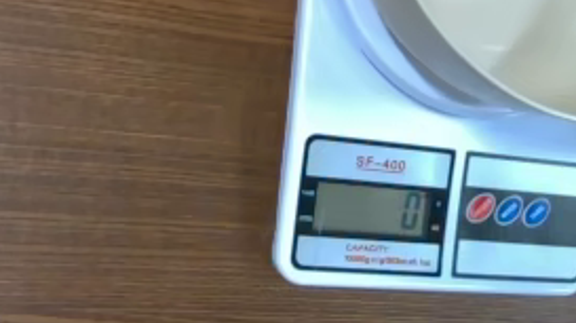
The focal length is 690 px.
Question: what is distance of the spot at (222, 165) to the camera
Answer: 29.2 centimeters

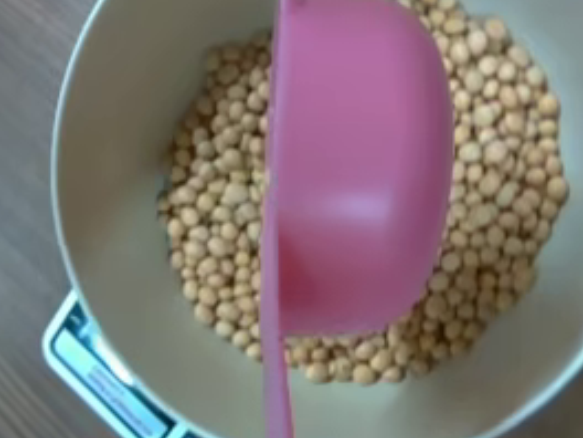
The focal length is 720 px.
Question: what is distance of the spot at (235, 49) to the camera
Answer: 25.3 centimeters

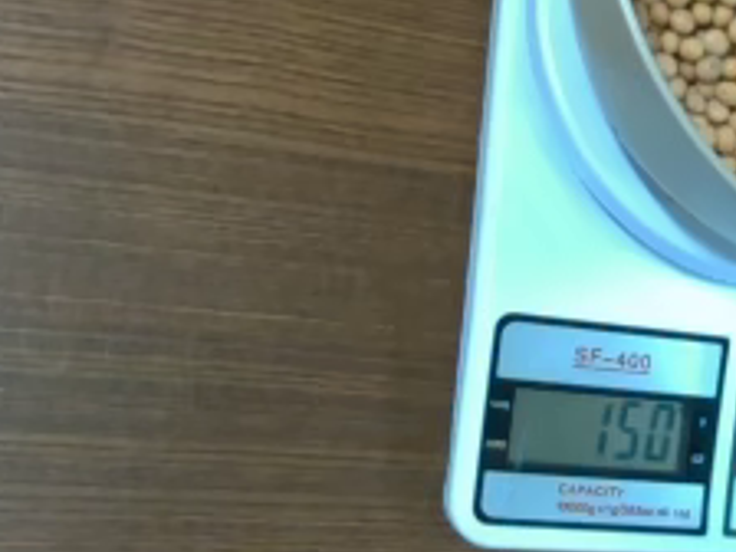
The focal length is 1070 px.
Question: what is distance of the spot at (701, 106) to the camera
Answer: 25.3 centimeters

